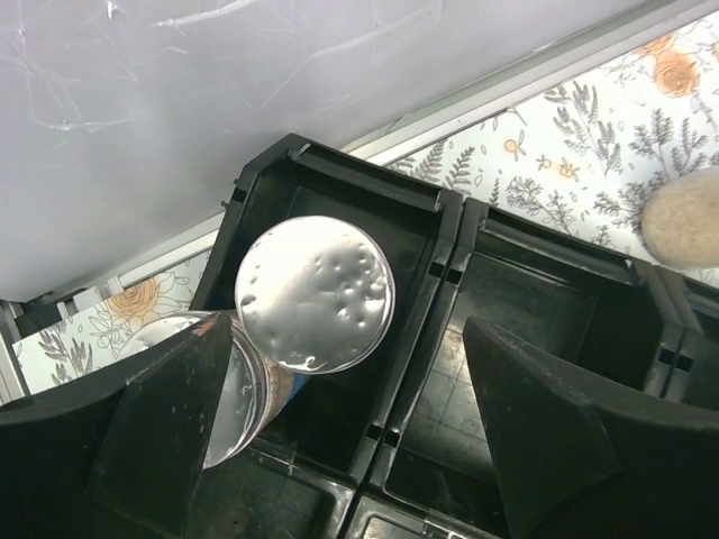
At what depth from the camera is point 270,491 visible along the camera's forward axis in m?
0.286

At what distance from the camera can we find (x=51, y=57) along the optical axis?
0.519 ft

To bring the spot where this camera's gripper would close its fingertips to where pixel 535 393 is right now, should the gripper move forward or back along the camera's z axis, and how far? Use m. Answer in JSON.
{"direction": "back", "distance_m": 0.055}

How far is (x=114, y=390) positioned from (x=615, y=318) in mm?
275

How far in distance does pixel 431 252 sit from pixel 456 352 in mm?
93

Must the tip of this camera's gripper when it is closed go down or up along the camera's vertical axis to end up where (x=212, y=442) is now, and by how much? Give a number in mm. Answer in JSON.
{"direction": "down", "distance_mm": 42}

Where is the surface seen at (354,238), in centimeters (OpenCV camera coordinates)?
(0.1, -1.2, 15.7)

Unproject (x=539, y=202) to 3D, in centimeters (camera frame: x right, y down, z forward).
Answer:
(13.1, -4.9, 30.4)

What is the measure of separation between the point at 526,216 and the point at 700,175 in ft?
0.322

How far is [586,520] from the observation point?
75 mm

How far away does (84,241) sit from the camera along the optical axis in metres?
0.304

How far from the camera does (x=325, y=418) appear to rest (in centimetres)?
28.4

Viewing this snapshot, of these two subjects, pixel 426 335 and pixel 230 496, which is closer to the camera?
pixel 426 335

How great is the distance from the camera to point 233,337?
155 mm

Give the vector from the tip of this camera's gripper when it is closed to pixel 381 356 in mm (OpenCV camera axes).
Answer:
(22, 37, 145)

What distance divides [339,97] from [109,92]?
13.7 cm

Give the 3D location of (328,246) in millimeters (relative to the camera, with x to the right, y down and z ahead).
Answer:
(-8, -10, 158)

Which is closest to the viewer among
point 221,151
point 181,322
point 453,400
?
point 181,322

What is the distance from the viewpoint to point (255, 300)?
0.514 ft

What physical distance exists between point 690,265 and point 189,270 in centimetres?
33.4

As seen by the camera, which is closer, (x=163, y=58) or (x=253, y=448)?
(x=163, y=58)

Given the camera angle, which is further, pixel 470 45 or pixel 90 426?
pixel 470 45

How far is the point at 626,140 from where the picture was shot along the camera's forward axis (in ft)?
0.992

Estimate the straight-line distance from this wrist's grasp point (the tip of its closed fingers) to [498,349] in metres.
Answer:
0.051

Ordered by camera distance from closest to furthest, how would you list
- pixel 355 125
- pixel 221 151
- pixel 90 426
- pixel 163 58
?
1. pixel 90 426
2. pixel 163 58
3. pixel 221 151
4. pixel 355 125

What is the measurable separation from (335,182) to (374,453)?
15.6cm

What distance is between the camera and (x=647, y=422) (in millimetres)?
61
